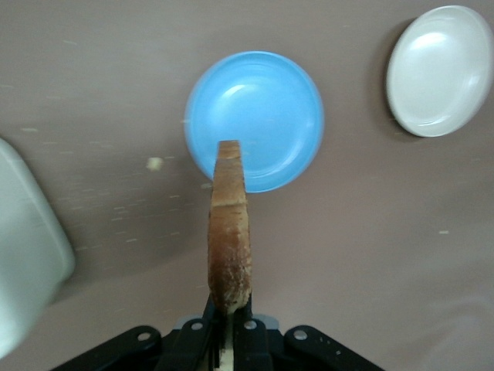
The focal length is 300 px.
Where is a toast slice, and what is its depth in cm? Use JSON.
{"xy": [231, 224], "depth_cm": 12.3}
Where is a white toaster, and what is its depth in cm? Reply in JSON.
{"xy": [23, 263], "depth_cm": 31.8}
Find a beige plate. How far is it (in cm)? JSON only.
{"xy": [440, 69], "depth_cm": 48.7}
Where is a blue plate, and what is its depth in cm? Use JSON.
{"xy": [255, 120], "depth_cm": 44.3}
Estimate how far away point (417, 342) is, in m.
0.68
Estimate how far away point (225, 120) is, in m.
0.43
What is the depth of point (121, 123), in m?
0.41
